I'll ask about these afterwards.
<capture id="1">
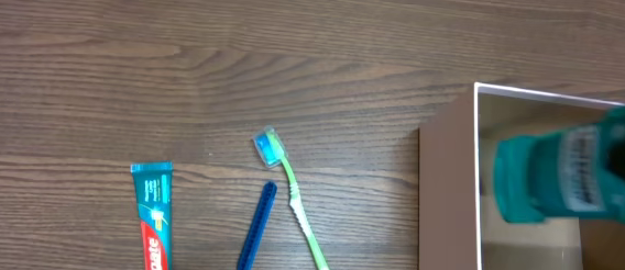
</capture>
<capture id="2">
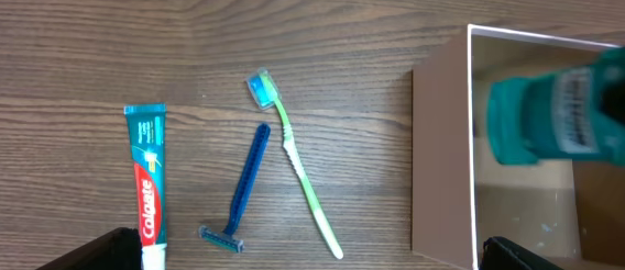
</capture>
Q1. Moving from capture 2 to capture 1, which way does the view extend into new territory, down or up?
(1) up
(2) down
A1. 1

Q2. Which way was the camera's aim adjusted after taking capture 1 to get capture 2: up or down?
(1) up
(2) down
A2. 2

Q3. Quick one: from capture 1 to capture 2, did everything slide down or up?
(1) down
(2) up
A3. 2

